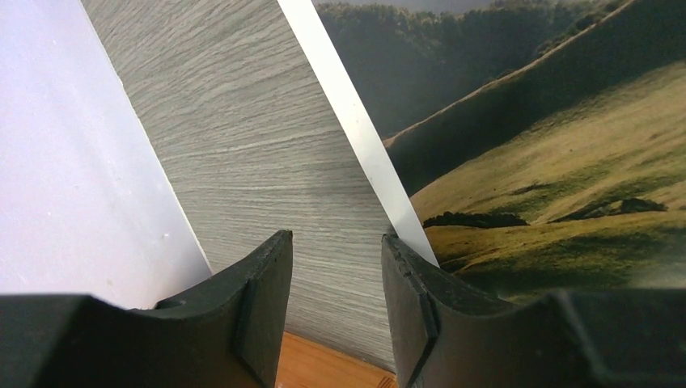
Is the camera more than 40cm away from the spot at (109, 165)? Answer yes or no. No.
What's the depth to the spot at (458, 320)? Close to 5.4cm.
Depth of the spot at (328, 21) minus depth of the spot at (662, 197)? 3.4cm farther.
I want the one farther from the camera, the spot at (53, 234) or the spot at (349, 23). My answer is the spot at (53, 234).
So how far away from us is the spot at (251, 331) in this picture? Somewhere near 8.1cm.
